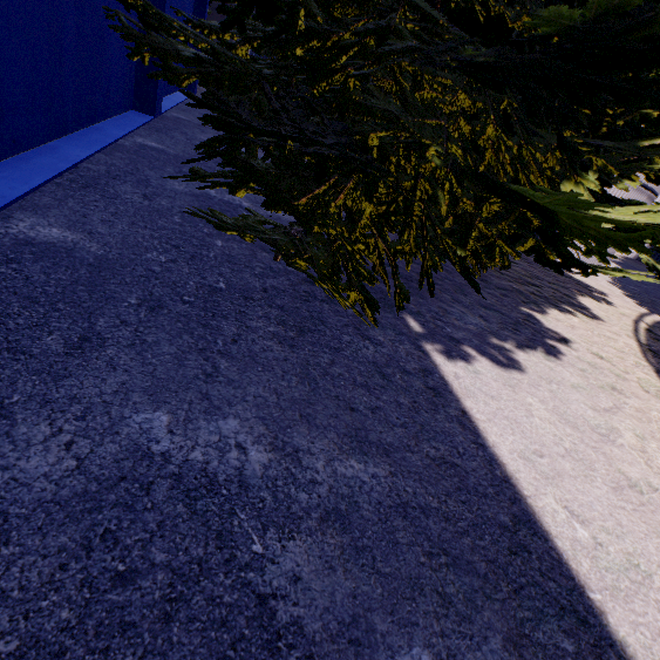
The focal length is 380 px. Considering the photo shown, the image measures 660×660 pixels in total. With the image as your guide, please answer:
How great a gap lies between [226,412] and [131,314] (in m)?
1.12

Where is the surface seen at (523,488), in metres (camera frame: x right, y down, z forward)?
(1.33, 1.07, 2.61)

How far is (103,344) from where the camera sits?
2.43m

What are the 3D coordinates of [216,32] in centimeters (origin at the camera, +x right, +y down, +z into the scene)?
(-198, -522, 635)

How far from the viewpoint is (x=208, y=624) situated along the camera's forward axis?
1.45 meters

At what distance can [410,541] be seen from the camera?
2004mm

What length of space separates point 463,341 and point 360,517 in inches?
108

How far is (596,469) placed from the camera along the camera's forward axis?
10.0 feet

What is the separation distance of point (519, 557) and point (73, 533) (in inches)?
87.1

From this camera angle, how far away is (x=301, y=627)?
1.54 meters

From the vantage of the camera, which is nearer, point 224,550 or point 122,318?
point 224,550

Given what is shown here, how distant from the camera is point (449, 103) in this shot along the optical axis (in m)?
3.44

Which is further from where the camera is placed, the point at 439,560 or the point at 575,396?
the point at 575,396

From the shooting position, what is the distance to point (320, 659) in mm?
1478

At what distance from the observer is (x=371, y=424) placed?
2.63 m

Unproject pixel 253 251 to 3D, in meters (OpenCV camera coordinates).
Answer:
(-0.90, -0.94, 4.42)

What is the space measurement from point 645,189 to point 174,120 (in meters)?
14.7

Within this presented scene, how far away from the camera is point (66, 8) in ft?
15.7

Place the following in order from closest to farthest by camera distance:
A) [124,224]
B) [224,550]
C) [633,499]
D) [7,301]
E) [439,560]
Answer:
[224,550] → [439,560] → [7,301] → [633,499] → [124,224]

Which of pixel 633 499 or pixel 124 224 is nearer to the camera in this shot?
pixel 633 499

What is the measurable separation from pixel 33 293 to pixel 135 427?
140 centimetres

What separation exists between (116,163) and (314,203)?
3.57 metres

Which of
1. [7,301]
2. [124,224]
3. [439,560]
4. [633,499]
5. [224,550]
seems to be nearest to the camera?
[224,550]
